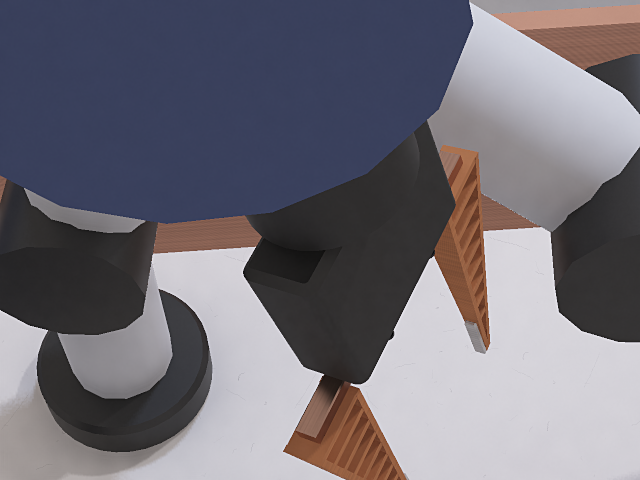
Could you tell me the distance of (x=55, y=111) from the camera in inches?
8.94

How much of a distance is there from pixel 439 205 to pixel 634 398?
0.489m

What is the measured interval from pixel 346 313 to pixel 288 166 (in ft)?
0.340

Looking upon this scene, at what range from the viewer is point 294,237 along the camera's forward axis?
323 mm

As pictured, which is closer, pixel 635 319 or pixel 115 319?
pixel 635 319

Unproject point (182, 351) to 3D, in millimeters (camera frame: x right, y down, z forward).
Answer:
(-98, 80, 808)

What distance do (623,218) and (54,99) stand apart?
31.5 cm

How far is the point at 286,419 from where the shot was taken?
32.06 inches

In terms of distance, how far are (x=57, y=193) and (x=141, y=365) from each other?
0.527 m

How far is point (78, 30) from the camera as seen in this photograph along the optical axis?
0.690 feet

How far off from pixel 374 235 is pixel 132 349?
424 mm

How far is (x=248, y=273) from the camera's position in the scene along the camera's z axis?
335mm

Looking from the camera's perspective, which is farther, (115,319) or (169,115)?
(115,319)

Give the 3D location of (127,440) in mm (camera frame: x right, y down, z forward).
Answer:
(-133, 139, 783)

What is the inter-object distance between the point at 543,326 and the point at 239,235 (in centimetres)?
34.5

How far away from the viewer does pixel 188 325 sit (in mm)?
821

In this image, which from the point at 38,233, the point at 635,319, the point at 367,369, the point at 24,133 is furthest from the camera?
the point at 38,233

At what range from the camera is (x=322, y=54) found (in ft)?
0.730

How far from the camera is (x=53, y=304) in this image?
2.163ft

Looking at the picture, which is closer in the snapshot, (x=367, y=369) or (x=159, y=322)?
(x=367, y=369)

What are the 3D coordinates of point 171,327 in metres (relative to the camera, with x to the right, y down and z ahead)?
(-0.108, 0.064, 0.820)

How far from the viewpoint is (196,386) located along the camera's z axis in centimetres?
79.5

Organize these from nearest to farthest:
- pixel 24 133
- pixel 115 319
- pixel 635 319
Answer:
pixel 24 133 → pixel 635 319 → pixel 115 319
